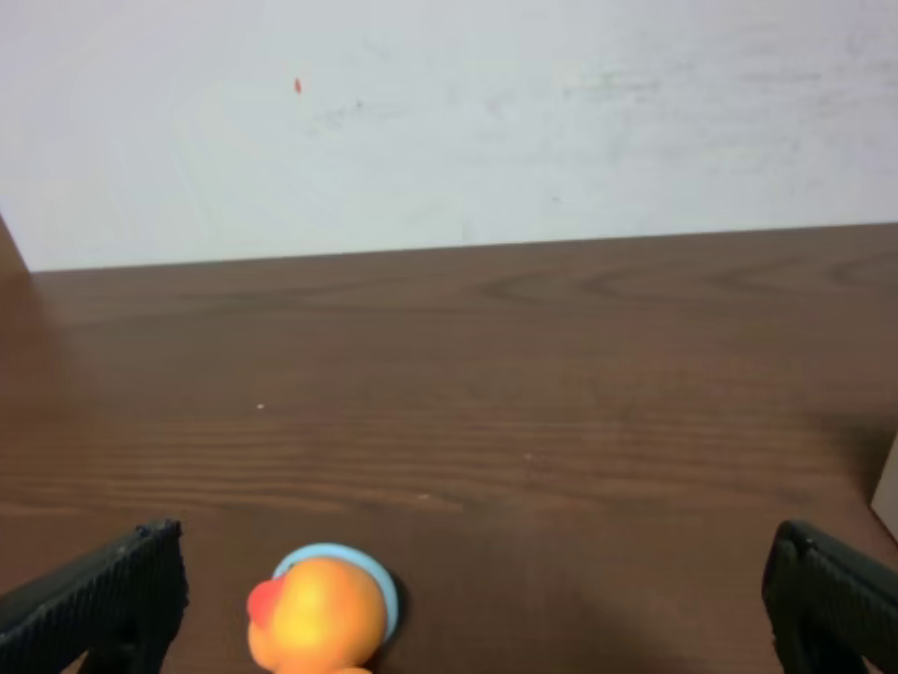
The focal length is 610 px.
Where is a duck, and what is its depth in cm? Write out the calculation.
Pixel: (322, 609)
Edge pixels: (247, 608), (399, 608)
Apparent size = 399 - 247 = 152 px
Physical size ≈ 6.0 cm
Distance from the camera = focal length · physical size / apparent size = 610 · 6.0 / 152 = 24.1 cm
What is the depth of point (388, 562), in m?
0.297
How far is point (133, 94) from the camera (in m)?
0.548
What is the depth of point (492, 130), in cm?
54.4
